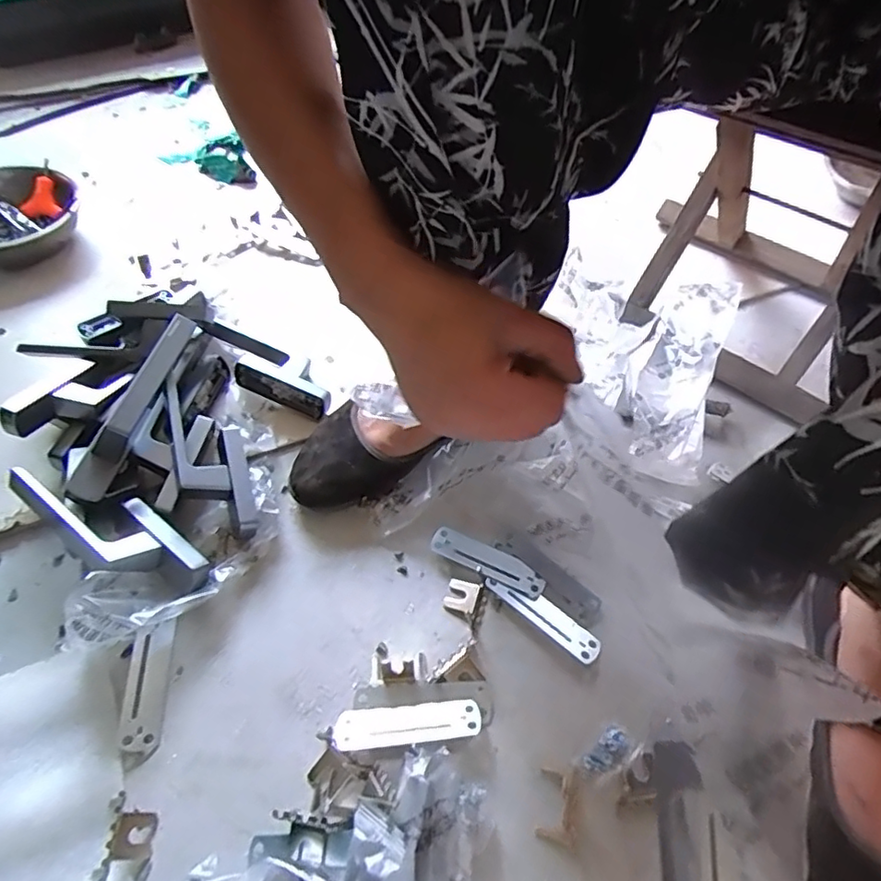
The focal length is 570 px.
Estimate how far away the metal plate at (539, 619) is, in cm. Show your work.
Endpoints: (488, 578), (596, 662)
Real size: about 10.6 cm
Apparent size = sqrt((596 - 488)^2 + (662 - 578)^2) = 137 px
Distance from the camera = focal length * real size / apparent size = 570 * 10.6 / 137 = 44.1 cm
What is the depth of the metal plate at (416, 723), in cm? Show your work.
Endpoints: (331, 734), (482, 719)
Real size: about 10.4 cm
Apparent size = sqrt((482 - 331)^2 + (734 - 719)^2) = 152 px
Distance from the camera = focal length * real size / apparent size = 570 * 10.4 / 152 = 39.0 cm
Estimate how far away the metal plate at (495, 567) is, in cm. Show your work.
Endpoints: (433, 536), (545, 587)
Real size: about 10.2 cm
Apparent size = sqrt((545 - 433)^2 + (587 - 536)^2) = 123 px
Distance from the camera = focal length * real size / apparent size = 570 * 10.2 / 123 = 47.3 cm
